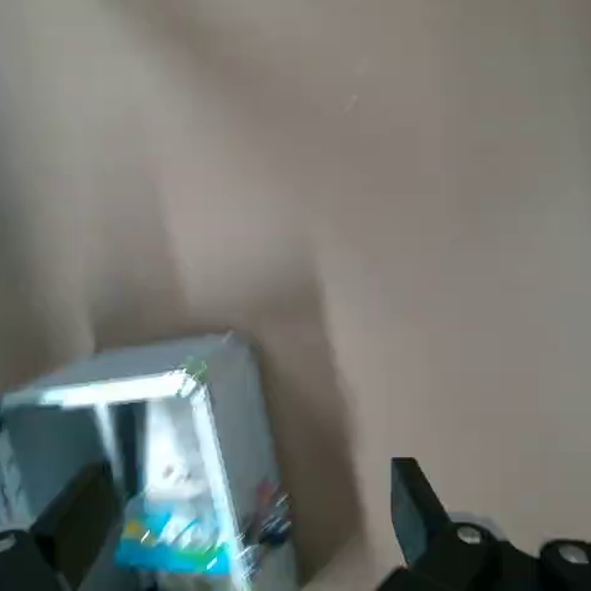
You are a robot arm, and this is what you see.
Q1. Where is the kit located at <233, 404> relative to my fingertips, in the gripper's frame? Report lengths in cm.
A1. 2.6 left, 4.1 down, 17.4 forward

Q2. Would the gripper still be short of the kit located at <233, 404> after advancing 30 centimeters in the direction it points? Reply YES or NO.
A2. NO.

